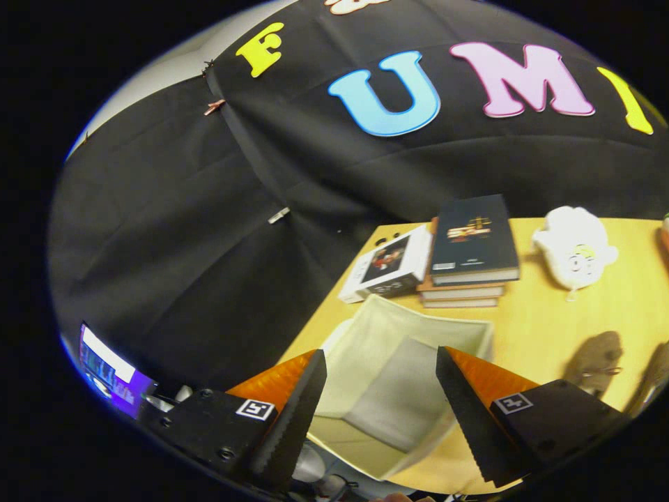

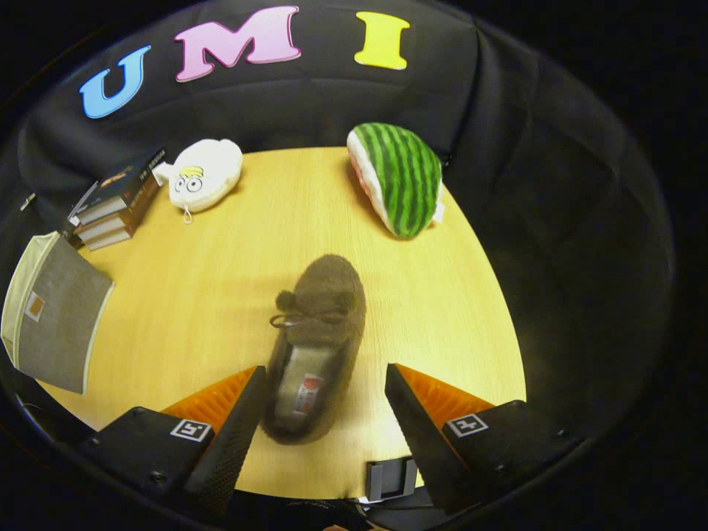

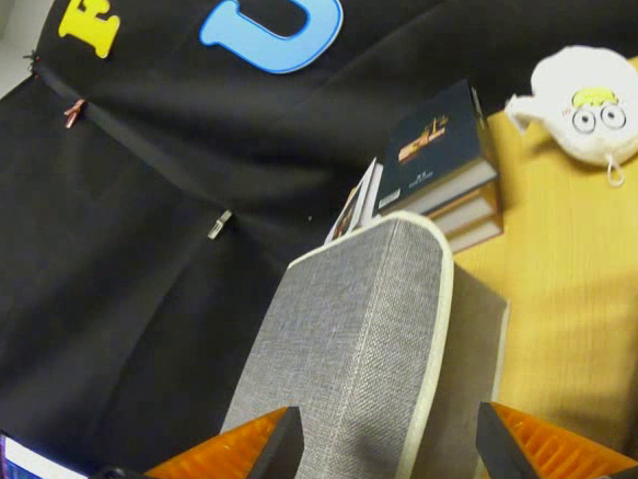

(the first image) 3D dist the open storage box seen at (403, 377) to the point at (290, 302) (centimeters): 80.3
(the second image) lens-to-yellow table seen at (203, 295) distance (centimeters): 29.8
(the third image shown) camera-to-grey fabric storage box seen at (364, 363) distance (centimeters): 20.3
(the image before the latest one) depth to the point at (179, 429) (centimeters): 5.0
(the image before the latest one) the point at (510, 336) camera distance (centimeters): 28.7
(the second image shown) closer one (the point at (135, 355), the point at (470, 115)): point at (135, 355)
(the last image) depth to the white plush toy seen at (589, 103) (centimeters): 28.0
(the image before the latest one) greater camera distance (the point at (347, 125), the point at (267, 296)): point at (347, 125)
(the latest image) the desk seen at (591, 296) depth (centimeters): 26.1
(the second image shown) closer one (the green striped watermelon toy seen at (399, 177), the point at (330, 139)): green striped watermelon toy seen at (399, 177)
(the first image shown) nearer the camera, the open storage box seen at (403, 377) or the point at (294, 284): open storage box seen at (403, 377)
